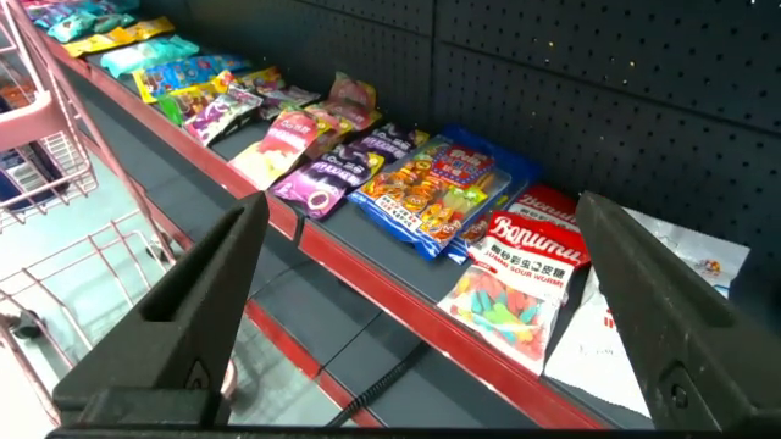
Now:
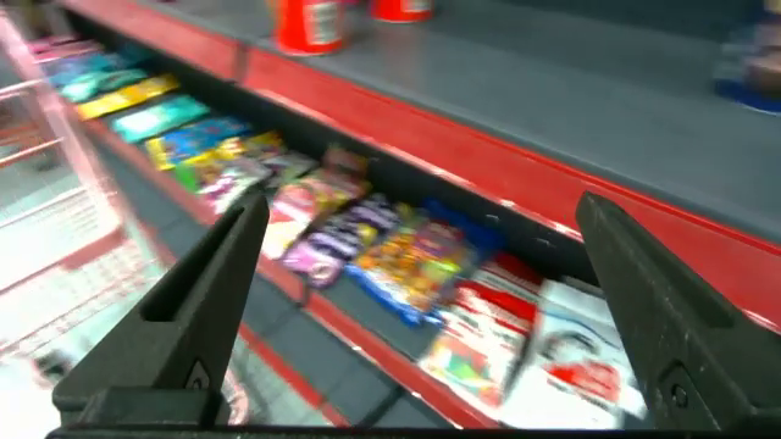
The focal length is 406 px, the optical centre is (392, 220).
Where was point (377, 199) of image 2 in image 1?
[388, 129]
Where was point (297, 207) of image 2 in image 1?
[292, 134]
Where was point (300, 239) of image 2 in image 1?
[295, 169]
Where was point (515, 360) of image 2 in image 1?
[562, 299]
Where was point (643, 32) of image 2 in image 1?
out of view
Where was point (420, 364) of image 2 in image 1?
[442, 305]
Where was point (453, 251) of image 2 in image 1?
[481, 179]
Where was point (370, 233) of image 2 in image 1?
[378, 161]
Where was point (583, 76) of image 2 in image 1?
out of view
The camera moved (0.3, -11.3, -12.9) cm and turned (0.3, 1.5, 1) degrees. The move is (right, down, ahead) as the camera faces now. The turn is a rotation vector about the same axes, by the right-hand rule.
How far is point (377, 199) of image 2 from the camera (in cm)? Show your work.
Match in image 1: (388, 129)
Lens distortion: small
With the camera's turn undone = (388, 129) rotated by (-0.3, -1.5, -1) degrees = (376, 131)
Disparity in y = 131 - 199 = -68 px
Pixels from centre = 131 - 220 = -89 px
Depth = (focal length · move down - pixels from centre · move ahead) / disparity = (406 · (-11.3) - (-89) · (-12.9)) / (-68) = (-4587.8 - 1148.1) / (-68) = -5735.9 / (-68) = 84.4 cm
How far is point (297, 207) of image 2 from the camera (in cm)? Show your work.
Match in image 1: (292, 134)
Lens distortion: small
With the camera's turn undone = (292, 134) rotated by (-0.3, -1.5, -1) degrees = (279, 137)
Disparity in y = 137 - 207 = -70 px
Pixels from centre = 137 - 220 = -83 px
Depth = (focal length · move down - pixels from centre · move ahead) / disparity = (406 · (-11.3) - (-83) · (-12.9)) / (-70) = (-4587.8 - 1070.7) / (-70) = -5658.5 / (-70) = 80.8 cm
